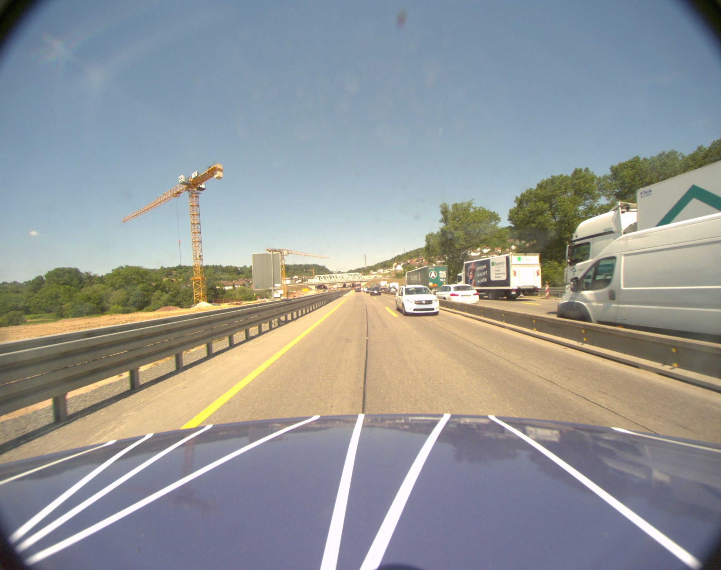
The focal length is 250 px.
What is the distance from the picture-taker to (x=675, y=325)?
419 cm

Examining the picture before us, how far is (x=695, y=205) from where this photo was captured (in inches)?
241

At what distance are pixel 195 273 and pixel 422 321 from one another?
250ft

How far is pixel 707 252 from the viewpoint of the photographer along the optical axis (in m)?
3.82

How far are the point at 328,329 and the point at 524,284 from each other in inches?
636

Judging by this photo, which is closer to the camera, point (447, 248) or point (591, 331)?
point (591, 331)

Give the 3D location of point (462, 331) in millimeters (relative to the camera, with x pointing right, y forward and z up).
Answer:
(3471, 8772, -1495)

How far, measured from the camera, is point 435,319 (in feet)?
38.3

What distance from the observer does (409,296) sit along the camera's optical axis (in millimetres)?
14086

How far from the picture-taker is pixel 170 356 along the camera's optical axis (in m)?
4.93

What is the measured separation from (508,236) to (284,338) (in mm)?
66953

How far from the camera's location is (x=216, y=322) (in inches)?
249

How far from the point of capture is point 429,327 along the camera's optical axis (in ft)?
31.4

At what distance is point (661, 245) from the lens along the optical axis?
445 cm

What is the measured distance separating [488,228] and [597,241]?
59.6 m

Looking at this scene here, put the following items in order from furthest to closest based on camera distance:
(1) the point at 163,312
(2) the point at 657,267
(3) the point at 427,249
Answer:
(3) the point at 427,249 > (1) the point at 163,312 > (2) the point at 657,267

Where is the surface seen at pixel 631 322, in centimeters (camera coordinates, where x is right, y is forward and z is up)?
(519, 487, -67)

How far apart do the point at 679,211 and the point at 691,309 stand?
14.5 feet

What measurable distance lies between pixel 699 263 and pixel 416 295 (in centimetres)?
1059

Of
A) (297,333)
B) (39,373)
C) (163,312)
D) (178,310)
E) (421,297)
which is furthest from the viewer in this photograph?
(178,310)

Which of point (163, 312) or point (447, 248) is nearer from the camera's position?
point (163, 312)

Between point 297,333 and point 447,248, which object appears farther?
point 447,248

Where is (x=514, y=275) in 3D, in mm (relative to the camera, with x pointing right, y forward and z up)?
(11235, 18675, 926)
